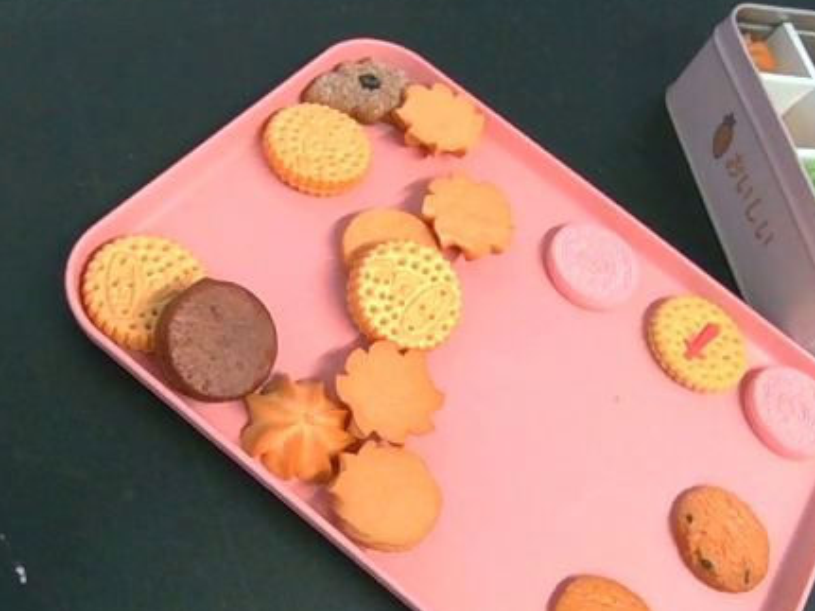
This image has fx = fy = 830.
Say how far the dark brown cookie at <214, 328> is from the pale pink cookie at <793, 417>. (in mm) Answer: Roughly 259 mm.
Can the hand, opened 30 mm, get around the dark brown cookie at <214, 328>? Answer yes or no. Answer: No.
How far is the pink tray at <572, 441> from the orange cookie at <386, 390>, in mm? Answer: Roughly 84 mm.
